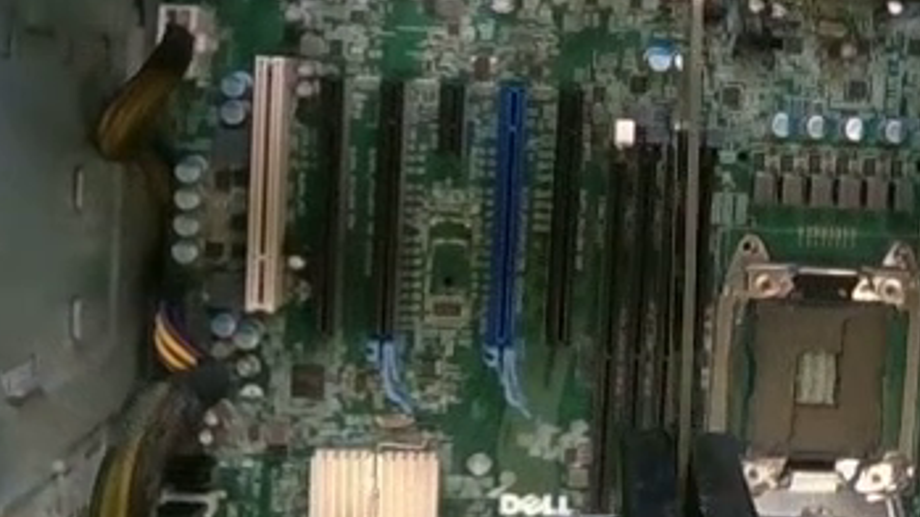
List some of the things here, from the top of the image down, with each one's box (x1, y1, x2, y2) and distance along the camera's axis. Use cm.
blue plastic part: [485, 84, 527, 359], 35.9 cm
blue plastic part: [369, 338, 417, 414], 35.8 cm

